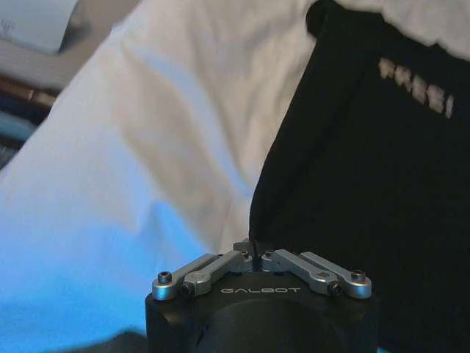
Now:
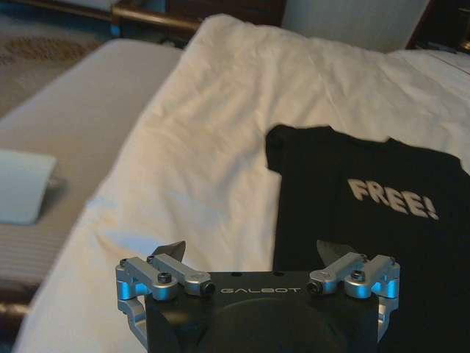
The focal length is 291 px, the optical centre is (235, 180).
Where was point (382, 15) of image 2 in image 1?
out of view
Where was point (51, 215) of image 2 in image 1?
[73, 50]
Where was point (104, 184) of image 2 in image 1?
[131, 12]
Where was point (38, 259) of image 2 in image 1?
[60, 86]
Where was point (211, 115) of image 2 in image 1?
out of view
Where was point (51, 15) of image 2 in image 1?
out of view
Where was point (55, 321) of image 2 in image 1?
[80, 105]
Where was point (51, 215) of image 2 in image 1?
[73, 51]
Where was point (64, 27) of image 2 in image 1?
out of view
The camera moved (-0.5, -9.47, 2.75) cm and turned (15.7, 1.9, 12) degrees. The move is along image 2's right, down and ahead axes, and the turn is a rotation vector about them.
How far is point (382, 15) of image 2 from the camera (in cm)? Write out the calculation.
Same point in image 1: out of view, so can't triangulate
Depth ≈ 318.1 cm
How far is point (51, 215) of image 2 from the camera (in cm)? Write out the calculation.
Same point in image 1: (73, 50)
Lens distortion: small
With the camera's turn undone = (73, 50) rotated by (-15.7, -1.9, -12) degrees = (57, 170)
Shift in y = 170 - 215 = -45 px
Pixels from centre = 170 - 180 = -10 px
Depth = (focal length × move down - pixels from centre × move ahead) / shift = (291 × (-9.47) - (-10) × 2.75) / (-45) = (-2755.77 - (-27.5)) / (-45) = -2728.27 / (-45) = 60.6 cm
